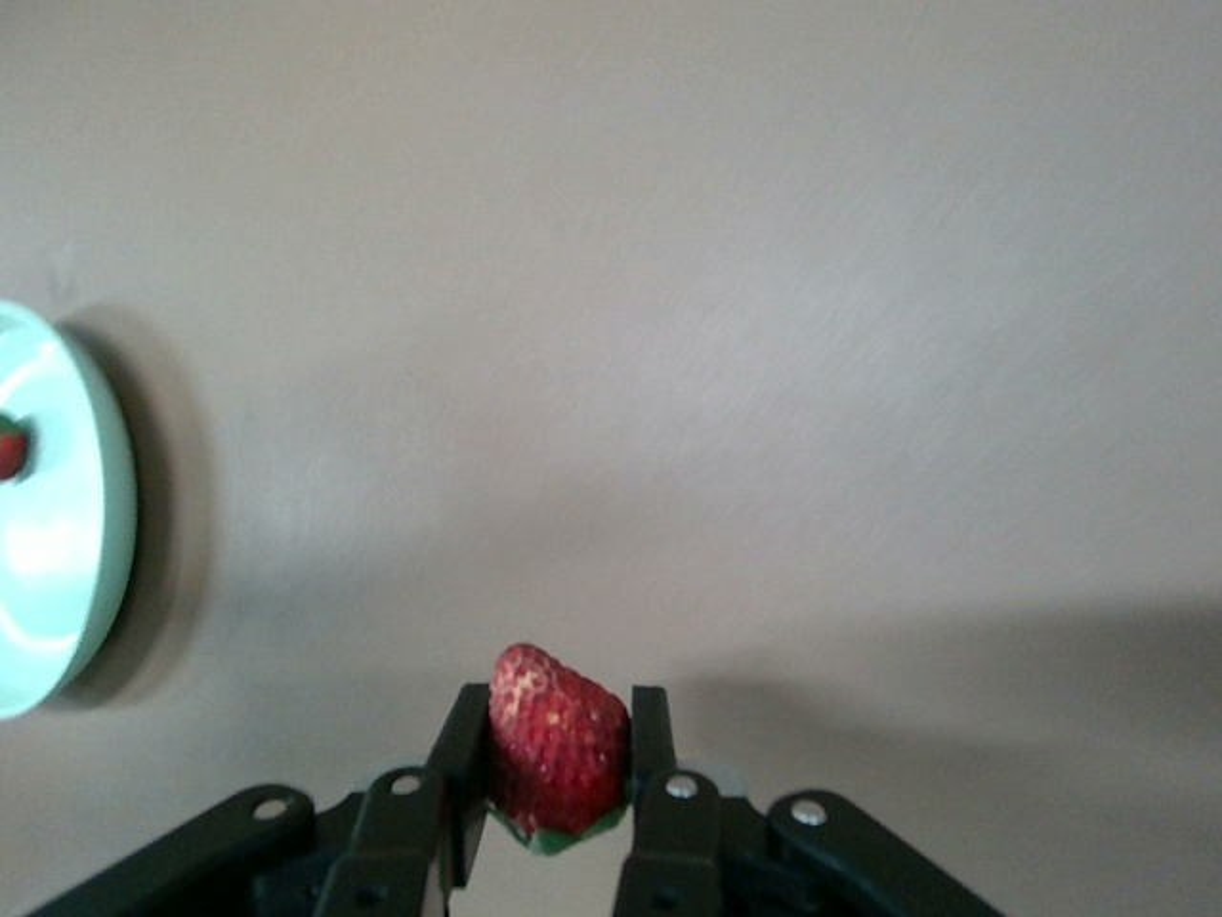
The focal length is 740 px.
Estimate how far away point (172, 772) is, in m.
0.329
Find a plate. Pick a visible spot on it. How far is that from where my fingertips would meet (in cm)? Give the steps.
Where the fingertips would meet: at (567, 730), depth ≈ 16.4 cm
Plate: at (54, 516), depth ≈ 35.7 cm
Ahead = object depth - fingertip depth = 35.7 - 16.4 = 19.3 cm
Right of the fingertips ≈ -26.3 cm
Down from the fingertips ≈ -3.3 cm
Straight-line distance = √(ahead² + right² + down²) = √(19.3² + (-26.3)² + (-3.3)²) = 32.8 cm
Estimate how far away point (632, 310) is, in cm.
22.7
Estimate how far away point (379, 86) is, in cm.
27.5
